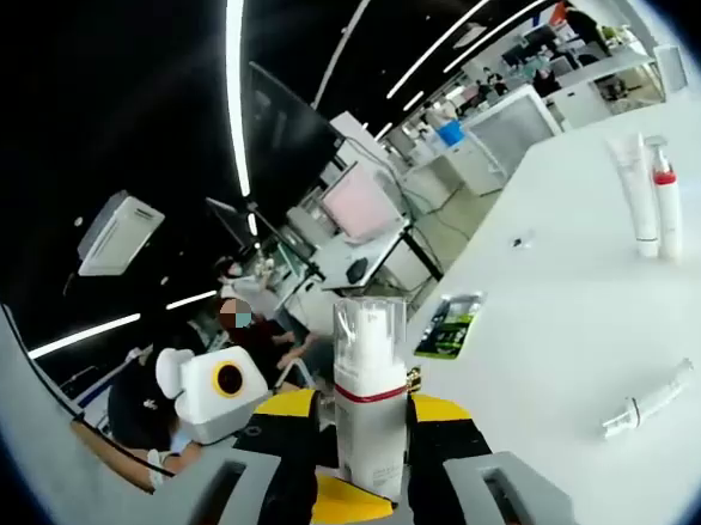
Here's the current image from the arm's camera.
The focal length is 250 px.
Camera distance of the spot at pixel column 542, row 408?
about 19 cm
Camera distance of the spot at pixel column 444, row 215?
about 331 cm
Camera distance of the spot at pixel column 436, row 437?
about 7 cm
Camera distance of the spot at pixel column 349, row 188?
about 81 cm
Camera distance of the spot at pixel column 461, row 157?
about 254 cm
